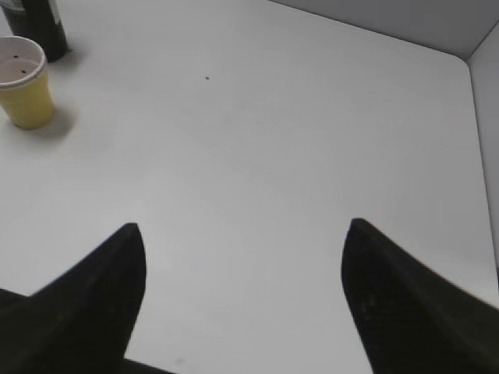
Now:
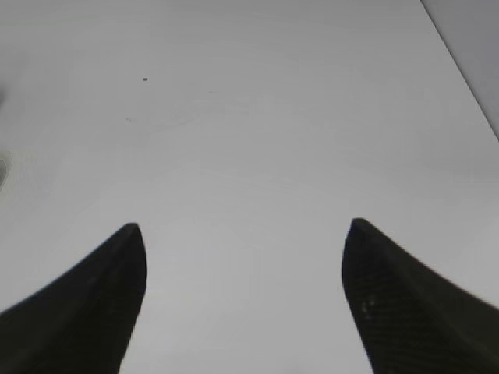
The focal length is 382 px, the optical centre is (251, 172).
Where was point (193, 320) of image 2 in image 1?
[192, 295]
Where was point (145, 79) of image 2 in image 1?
[206, 79]
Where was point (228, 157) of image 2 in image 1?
[258, 170]
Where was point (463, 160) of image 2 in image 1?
[452, 237]
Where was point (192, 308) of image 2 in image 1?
[194, 286]
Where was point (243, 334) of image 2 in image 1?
[227, 319]
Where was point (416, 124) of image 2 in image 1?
[425, 192]
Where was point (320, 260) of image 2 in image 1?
[305, 281]
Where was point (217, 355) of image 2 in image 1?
[203, 328]
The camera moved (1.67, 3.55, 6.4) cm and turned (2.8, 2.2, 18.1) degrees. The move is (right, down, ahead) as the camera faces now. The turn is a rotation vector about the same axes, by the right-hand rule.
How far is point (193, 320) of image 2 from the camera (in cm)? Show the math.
In image 1: (192, 295)
Lens distortion: small
With the camera's turn undone = (192, 295) rotated by (-2.8, -2.2, -18.1) degrees = (221, 331)
Parallax in x = 221 - 193 = 28 px
Pixels from centre = 221 - 251 = -30 px
Depth = (focal length · move right - pixels from centre · move ahead) / parallax = (382 · 1.67 - (-30) · 6.4) / 28 = (637.94 - (-192)) / 28 = 829.94 / 28 = 29.6 cm
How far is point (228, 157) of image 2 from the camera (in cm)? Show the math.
In image 1: (258, 170)
Lens distortion: small
With the camera's turn undone = (258, 170) rotated by (-2.8, -2.2, -18.1) degrees = (246, 189)
Parallax in y = 189 - 157 = 32 px
Pixels from centre = 189 - 172 = 17 px
Depth = (focal length · move down - pixels from centre · move ahead) / parallax = (382 · 3.55 - 17 · 6.4) / 32 = (1356.1 - 108.8) / 32 = 1247.3 / 32 = 39.0 cm
